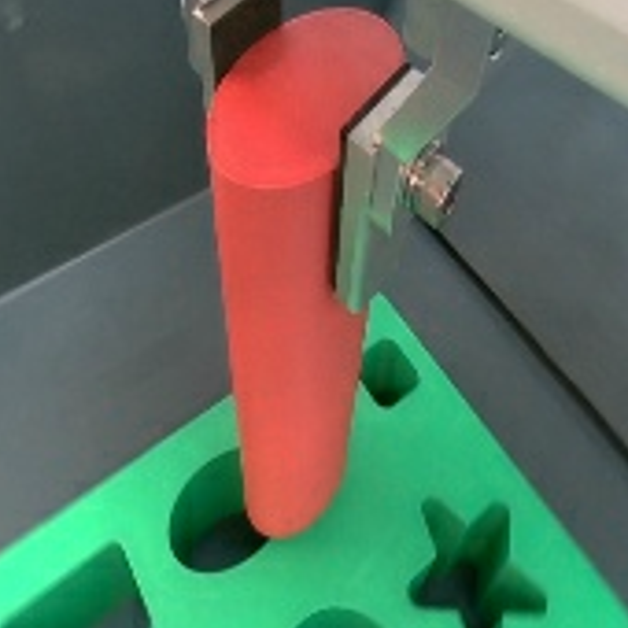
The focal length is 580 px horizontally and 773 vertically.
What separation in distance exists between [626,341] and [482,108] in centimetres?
14.2

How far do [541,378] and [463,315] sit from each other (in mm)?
55

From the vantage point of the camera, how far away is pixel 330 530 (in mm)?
247

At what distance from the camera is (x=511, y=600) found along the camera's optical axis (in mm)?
259

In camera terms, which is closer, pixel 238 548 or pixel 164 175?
pixel 238 548

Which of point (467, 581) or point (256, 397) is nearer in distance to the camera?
point (256, 397)

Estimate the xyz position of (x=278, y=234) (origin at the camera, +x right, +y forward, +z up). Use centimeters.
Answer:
(-0.7, 12.0, 1.2)

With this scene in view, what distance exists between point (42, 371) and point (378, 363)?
0.645 feet

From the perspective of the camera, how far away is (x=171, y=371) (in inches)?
13.35

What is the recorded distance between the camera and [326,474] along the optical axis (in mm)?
205

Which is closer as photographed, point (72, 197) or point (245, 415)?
point (245, 415)

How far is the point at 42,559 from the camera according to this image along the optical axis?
0.746 feet

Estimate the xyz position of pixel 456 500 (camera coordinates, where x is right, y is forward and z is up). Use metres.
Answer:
(0.063, 0.260, -0.062)

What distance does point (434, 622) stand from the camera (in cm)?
23.2

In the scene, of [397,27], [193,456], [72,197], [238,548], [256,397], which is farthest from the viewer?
[397,27]

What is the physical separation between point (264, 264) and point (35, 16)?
253 millimetres

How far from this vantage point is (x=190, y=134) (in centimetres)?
39.2

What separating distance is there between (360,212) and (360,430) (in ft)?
0.542

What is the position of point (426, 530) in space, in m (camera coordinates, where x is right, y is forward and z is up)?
(0.048, 0.252, -0.070)

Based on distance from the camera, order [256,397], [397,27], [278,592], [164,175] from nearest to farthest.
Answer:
[256,397]
[278,592]
[164,175]
[397,27]

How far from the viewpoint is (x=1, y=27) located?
29.6 cm

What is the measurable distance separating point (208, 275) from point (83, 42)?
0.423ft

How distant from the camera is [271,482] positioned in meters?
0.195
